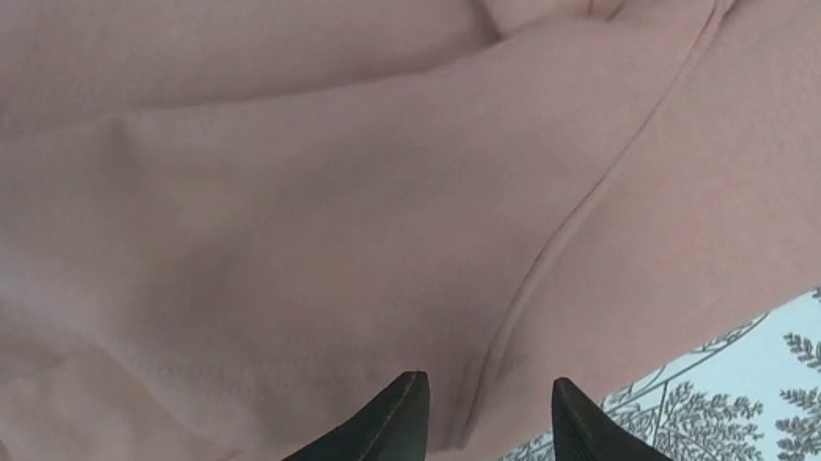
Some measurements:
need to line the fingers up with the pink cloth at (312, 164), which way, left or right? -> left
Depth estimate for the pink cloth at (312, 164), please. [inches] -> 5.6
